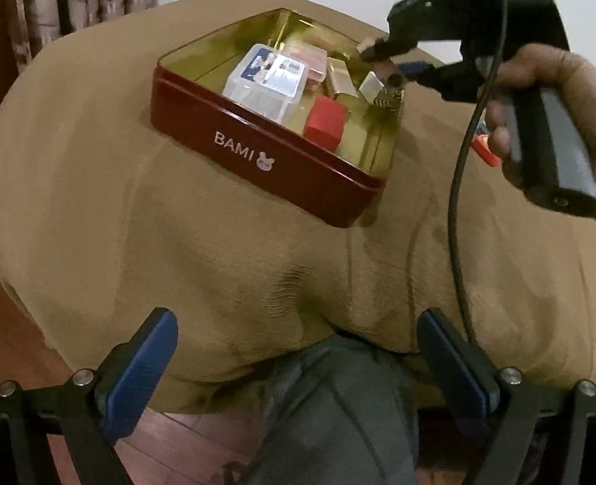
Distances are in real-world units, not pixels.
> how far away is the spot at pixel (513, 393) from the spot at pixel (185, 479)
73.2 cm.
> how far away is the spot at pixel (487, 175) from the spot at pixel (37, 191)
47.5 cm.
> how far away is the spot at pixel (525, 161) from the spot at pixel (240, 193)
17.0 cm.
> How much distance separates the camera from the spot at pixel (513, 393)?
5.8 cm.
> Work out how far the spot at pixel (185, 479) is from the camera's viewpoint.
51.3 cm.
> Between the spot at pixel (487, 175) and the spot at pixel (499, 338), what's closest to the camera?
The spot at pixel (499, 338).
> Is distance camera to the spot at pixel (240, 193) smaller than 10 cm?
Nope.
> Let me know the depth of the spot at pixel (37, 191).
19.3 cm.
